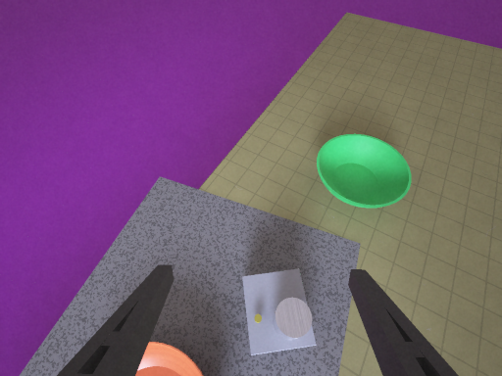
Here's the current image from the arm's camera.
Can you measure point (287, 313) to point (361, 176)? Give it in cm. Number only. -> 23.3
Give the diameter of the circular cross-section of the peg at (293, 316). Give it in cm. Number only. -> 2.9
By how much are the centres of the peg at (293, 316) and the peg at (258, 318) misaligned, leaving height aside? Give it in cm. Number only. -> 2.8
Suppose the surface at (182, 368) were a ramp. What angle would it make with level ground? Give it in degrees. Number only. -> 42
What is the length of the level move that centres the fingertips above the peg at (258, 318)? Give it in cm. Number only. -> 0.6
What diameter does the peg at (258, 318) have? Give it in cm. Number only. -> 0.7
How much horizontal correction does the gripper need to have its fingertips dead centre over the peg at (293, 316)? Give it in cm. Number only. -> 2.9
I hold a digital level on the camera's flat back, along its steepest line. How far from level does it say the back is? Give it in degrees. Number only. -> 33
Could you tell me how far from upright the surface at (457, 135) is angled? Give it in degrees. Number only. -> 90
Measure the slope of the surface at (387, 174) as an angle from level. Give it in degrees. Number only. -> 45
